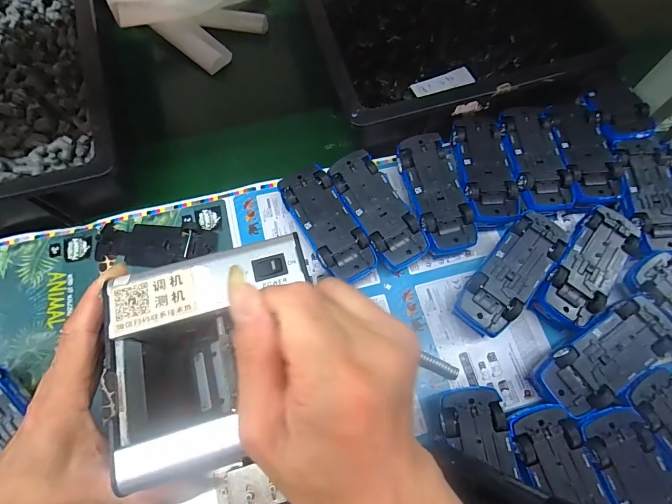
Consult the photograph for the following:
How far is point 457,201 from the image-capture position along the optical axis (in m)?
0.370

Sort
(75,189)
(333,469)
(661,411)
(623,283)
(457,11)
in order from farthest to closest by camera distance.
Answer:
(457,11) > (75,189) > (623,283) > (661,411) > (333,469)

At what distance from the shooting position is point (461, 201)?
37.0cm

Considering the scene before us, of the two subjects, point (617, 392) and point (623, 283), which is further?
point (623, 283)

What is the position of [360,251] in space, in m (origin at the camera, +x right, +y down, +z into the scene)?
(0.024, 0.000, 0.354)

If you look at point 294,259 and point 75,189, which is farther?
point 75,189

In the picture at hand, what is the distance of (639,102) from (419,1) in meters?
0.288

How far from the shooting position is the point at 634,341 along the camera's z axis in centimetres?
32.0

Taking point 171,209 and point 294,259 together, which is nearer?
point 294,259

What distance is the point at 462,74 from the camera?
419mm

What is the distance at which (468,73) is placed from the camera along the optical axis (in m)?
0.418

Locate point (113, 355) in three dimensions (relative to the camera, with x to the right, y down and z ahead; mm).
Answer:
(-132, 61, 215)

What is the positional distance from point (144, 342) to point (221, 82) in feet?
1.575

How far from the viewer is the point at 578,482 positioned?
277 millimetres

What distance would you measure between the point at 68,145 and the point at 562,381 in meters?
0.535

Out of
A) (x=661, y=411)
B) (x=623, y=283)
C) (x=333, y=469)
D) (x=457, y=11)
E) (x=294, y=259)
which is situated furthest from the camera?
(x=457, y=11)

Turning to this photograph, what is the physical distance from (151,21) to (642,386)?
0.689 meters

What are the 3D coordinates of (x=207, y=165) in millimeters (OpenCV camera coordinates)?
(-161, -108, 455)

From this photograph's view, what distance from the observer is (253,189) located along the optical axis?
1.375 ft

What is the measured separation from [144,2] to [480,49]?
438mm

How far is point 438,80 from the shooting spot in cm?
41.8

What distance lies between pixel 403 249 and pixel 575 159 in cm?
22.0

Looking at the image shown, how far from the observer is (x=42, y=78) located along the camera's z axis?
1.363 feet
